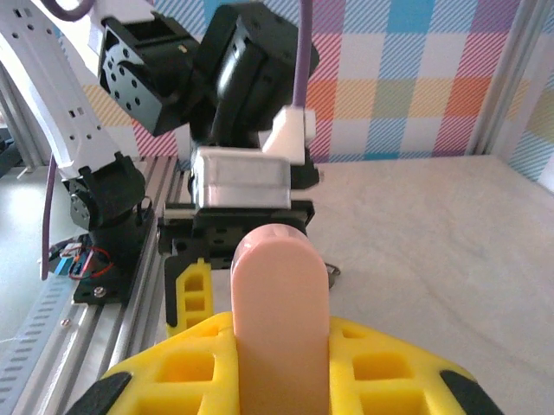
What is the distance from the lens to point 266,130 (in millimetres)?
238

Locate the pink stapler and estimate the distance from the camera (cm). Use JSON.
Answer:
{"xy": [280, 277], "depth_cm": 7.4}

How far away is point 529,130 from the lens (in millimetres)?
705

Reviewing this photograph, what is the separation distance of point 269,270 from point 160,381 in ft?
0.104

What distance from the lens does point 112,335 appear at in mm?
396

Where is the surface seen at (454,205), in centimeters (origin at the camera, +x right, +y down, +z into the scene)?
(33.2, -0.6, 61.8)

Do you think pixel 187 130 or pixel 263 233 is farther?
pixel 187 130

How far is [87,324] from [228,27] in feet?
1.229

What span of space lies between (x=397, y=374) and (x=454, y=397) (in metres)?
0.017

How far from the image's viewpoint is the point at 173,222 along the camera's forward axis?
0.206m

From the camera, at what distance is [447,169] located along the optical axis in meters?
0.731

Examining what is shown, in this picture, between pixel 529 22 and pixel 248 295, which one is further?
pixel 529 22

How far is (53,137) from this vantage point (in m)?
0.383

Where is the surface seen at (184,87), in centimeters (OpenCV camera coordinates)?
(-6.6, -9.1, 25.5)

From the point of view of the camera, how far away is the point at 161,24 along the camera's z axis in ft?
0.921

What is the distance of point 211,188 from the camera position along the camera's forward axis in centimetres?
14.5

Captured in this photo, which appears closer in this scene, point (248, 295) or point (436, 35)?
point (248, 295)

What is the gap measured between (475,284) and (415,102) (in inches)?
18.01
